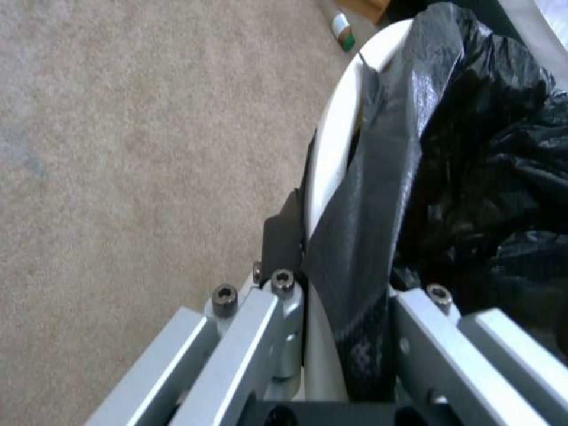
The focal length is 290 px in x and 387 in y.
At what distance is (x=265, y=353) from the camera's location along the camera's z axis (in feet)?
0.261

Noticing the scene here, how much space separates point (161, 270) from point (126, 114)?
220 mm

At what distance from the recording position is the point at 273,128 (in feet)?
2.219

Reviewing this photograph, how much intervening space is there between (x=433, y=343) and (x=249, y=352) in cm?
4.5

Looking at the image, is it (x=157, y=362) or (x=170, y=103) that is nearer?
(x=157, y=362)

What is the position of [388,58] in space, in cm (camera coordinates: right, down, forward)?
(5.1, -5.5, 14.0)

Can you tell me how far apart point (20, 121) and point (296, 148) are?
1.627 feet

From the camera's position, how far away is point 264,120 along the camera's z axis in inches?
26.34

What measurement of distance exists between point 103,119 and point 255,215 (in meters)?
0.285

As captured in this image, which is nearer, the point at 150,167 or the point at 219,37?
the point at 150,167

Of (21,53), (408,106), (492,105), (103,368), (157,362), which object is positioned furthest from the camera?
(21,53)

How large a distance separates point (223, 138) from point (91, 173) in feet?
0.783

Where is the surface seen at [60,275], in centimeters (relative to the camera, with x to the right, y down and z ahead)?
(-29.1, 6.4, 37.4)

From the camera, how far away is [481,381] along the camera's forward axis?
61mm

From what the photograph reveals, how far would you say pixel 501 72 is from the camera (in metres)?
0.155

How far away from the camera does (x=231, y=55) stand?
0.689m

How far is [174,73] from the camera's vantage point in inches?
23.09

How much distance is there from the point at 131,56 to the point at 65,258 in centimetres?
31.3

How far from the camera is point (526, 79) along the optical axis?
157mm

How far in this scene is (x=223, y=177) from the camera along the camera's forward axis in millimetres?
557

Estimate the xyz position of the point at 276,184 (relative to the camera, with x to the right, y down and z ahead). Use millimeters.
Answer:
(-15, -41, 620)

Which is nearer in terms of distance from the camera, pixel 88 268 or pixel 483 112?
pixel 483 112

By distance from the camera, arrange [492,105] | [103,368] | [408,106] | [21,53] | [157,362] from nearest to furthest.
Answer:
[157,362], [408,106], [492,105], [103,368], [21,53]
